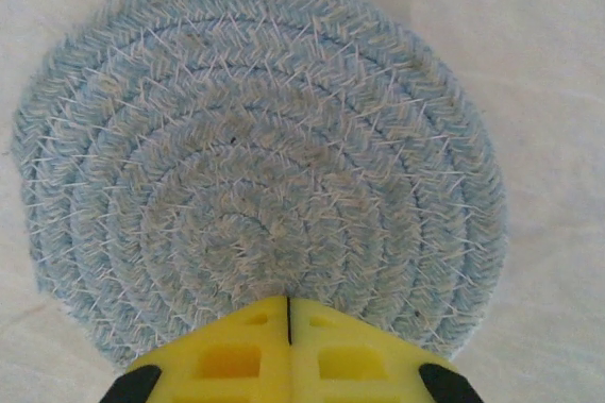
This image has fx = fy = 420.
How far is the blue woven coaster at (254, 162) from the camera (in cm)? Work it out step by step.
Physical span ~ 10.4 cm
Edges: (20, 171), (494, 160)
Apparent span = sqrt((494 - 20)**2 + (171 - 160)**2) = 474 px
Depth = focal length * physical span / apparent span = 420 * 10.4 / 474 = 9.2 cm
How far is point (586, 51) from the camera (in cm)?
7.7
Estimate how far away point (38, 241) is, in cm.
10.1
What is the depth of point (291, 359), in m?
0.064
